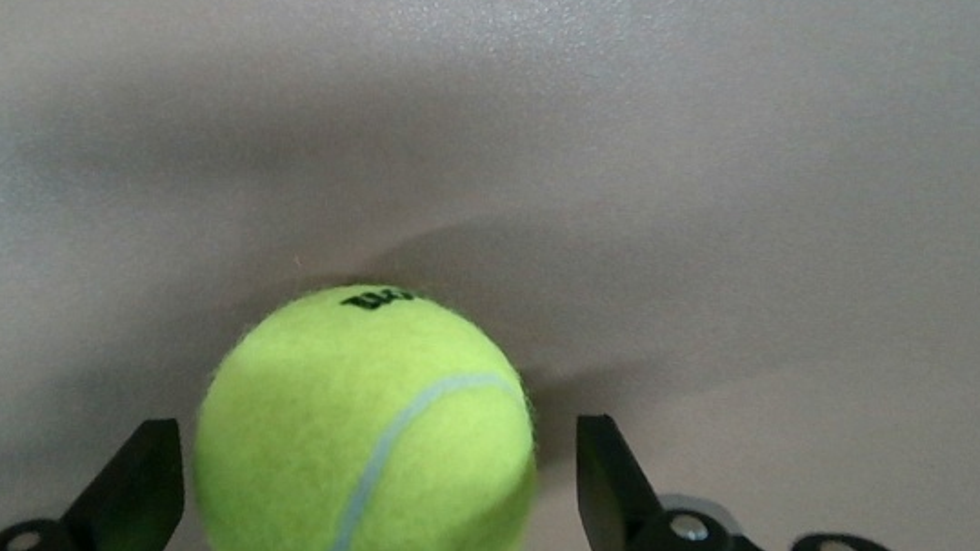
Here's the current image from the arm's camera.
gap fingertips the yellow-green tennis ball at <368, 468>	46 millimeters
